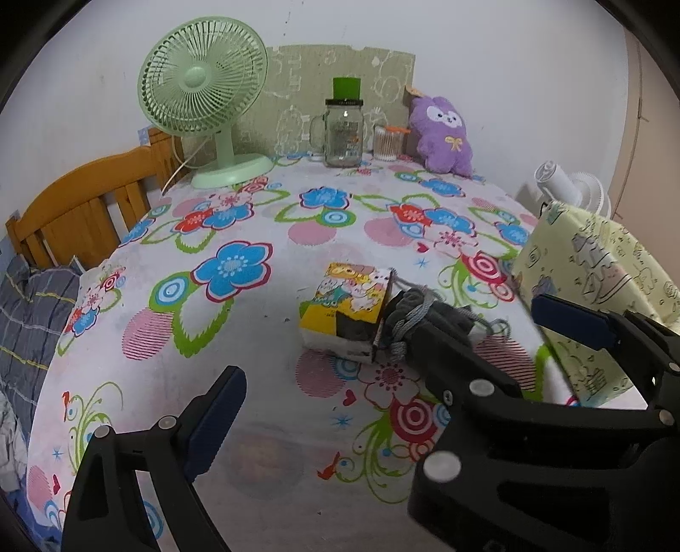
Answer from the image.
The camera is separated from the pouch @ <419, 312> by 15.2 cm.
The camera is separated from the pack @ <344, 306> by 17.0 cm.
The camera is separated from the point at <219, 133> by 38.3 cm.
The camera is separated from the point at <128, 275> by 22.9 cm.
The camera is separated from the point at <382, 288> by 18.4 cm.
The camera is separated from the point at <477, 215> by 34.2 cm.
